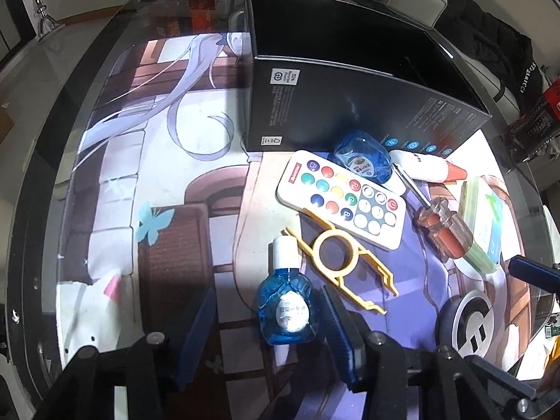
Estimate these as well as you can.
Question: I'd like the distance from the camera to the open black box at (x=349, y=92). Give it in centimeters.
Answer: 10.8

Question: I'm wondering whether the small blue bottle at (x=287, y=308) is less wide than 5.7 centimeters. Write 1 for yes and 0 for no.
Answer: 1

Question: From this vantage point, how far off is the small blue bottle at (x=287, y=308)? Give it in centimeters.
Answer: 10.7

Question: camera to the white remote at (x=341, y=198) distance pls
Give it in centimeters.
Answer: 14.7

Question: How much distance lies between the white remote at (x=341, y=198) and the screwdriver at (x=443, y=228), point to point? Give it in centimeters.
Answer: 7.6

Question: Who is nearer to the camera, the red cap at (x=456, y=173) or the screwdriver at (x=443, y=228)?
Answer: screwdriver

